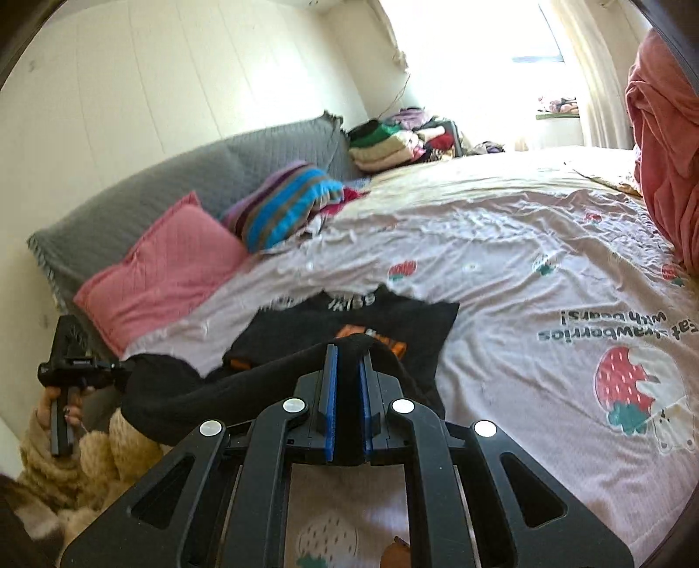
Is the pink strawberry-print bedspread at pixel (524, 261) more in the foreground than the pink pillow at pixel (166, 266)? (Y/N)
Y
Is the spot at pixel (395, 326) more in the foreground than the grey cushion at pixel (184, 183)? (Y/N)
Y
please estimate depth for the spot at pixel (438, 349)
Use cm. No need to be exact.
Around 31 centimeters.
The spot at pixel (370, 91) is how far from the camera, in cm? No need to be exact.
About 238 centimeters from the camera.
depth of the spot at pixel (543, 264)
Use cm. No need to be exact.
37 centimeters, roughly.
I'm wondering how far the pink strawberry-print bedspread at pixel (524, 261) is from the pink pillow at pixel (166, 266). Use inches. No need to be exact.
Estimated: 42 inches.
